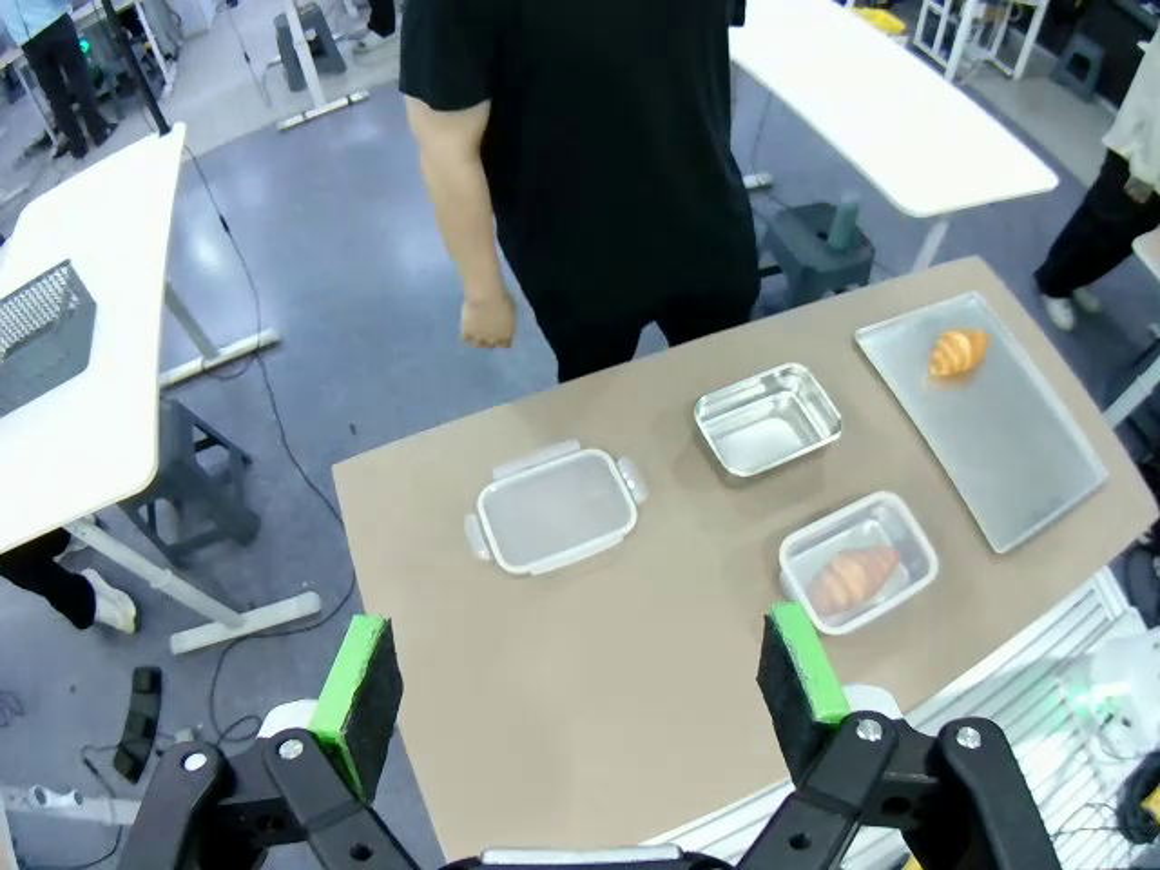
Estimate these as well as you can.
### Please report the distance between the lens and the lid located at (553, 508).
I'd say 83.4 centimetres.

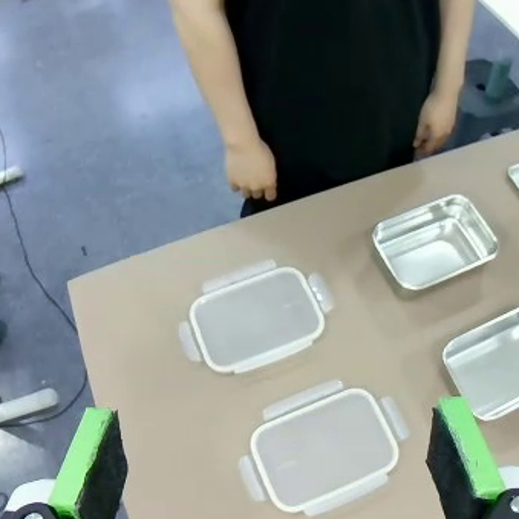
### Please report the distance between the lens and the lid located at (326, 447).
I'd say 74.0 centimetres.

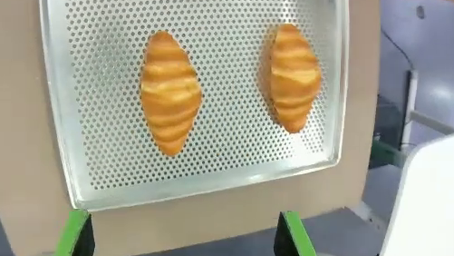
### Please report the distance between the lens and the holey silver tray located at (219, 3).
I'd say 38.2 centimetres.

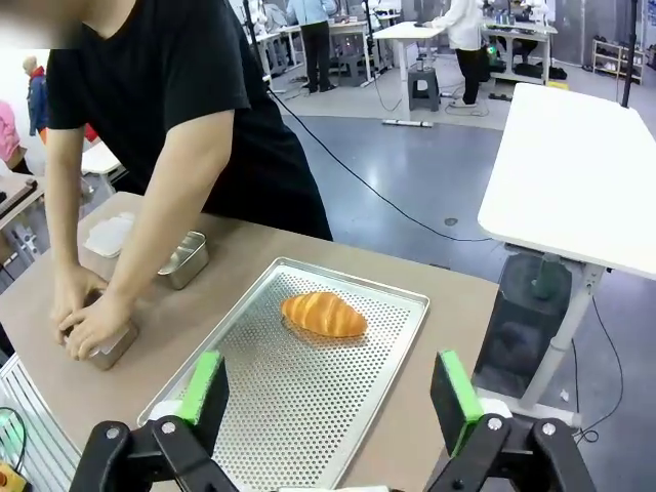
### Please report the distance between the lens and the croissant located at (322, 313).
I'd say 54.5 centimetres.

